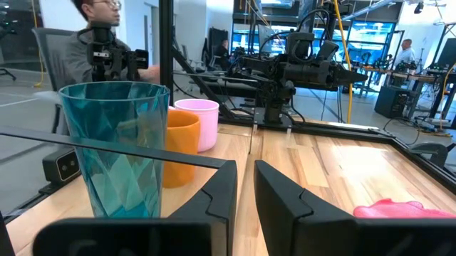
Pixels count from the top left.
Compute the x-y correction (end-effector frame, no approach) needed to point the gripper at the teal translucent cup. I need it in cm. Leave out the unit. Positive means right and down. Answer: (-9.0, -1.1)
In the camera's picture, would you move the gripper up or down to point at the pink cloth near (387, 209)? Answer: down
What's the horizontal offset of the pink cloth from the tool tip in this view (cm)? Leave out the unit. Positive means right. Answer: 25.5
I need to line up with the orange mug. How far sideways (cm)? Leave out the unit. Use signs: + is right. Answer: -6.9
